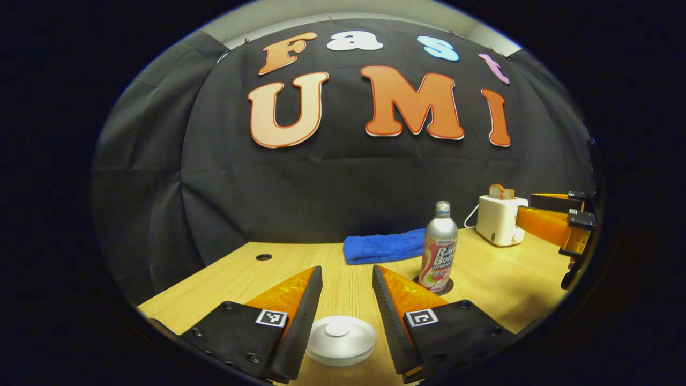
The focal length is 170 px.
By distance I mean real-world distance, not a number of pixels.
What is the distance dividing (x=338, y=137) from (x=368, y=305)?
0.53 meters

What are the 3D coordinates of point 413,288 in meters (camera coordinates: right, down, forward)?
(0.049, 0.071, 0.097)

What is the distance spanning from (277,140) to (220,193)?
33.3cm

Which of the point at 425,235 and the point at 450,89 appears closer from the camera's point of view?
the point at 425,235

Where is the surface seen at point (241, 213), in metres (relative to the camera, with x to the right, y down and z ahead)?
(-0.404, 0.074, 0.596)

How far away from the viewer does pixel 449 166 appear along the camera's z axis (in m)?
0.49

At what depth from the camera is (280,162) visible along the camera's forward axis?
1.855 feet

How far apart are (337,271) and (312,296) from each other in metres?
0.35

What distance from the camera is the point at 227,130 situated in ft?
1.71

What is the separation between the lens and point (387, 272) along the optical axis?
0.12m

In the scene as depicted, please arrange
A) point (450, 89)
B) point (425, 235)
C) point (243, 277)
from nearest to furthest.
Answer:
point (425, 235) < point (243, 277) < point (450, 89)

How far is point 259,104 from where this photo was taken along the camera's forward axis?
1.682ft

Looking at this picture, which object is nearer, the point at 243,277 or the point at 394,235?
the point at 243,277

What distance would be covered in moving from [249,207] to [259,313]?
2.053ft

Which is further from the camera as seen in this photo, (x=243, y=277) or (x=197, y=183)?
(x=197, y=183)

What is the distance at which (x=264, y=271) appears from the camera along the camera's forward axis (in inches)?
16.00

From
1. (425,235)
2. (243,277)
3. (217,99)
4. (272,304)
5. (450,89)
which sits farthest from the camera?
(217,99)

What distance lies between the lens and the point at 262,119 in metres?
0.53

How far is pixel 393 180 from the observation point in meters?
0.55

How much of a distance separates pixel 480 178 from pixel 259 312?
717 mm

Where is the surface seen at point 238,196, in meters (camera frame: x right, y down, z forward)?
(-0.407, -0.004, 0.580)

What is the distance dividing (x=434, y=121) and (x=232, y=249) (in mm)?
980

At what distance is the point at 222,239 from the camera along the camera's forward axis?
590mm
